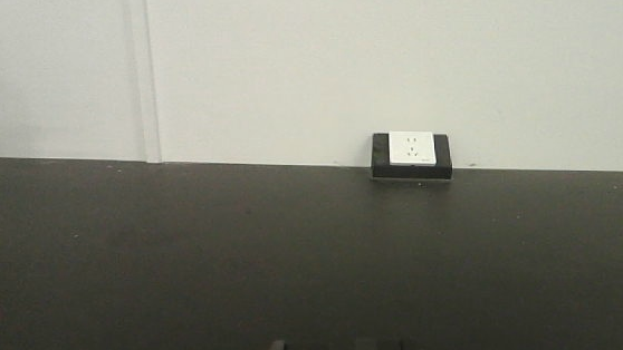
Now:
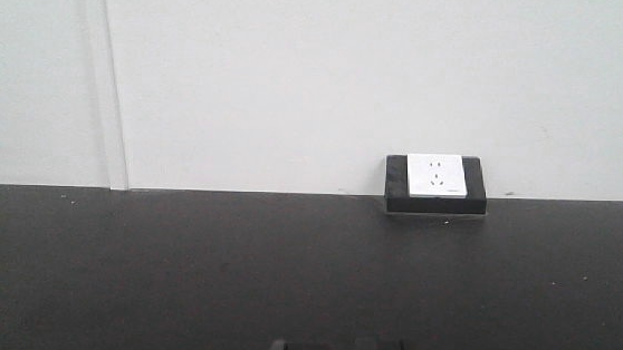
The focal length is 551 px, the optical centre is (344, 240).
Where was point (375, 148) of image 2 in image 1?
[363, 127]
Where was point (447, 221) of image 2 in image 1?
[420, 183]
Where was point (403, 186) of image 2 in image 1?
[385, 157]
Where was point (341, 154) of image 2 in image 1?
[335, 132]
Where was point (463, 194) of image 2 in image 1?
[433, 162]
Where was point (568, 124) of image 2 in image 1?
[518, 107]
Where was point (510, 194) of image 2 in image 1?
[473, 165]
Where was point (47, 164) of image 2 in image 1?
[95, 141]
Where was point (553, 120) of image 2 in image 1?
[505, 104]
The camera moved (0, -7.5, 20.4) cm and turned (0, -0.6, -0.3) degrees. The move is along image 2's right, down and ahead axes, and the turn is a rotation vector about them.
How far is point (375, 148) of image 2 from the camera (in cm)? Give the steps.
Match in image 1: (363, 127)
Lens distortion: small
Corrected for the turn = (363, 127) rotated by (0, 0.6, 0.3) degrees = (369, 127)
Shift in y = 127 - 148 = -21 px
Pixels from centre = 127 - 240 = -113 px
Depth = (focal length * move down - pixels from centre * move ahead) / shift = (551 * (-7.5) - (-113) * 20.4) / (-21) = (-4132.5 - (-2305.2)) / (-21) = -1827.3 / (-21) = 87.0 cm
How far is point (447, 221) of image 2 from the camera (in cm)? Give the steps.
Match in image 1: (420, 183)
Lens distortion: small
Corrected for the turn = (420, 183) rotated by (0, 0.6, 0.3) degrees = (426, 183)
Shift in y = 183 - 221 = -38 px
Pixels from centre = 183 - 240 = -57 px
Depth = (focal length * move down - pixels from centre * move ahead) / shift = (551 * (-7.5) - (-57) * 20.4) / (-38) = (-4132.5 - (-1162.8)) / (-38) = -2969.7 / (-38) = 78.1 cm
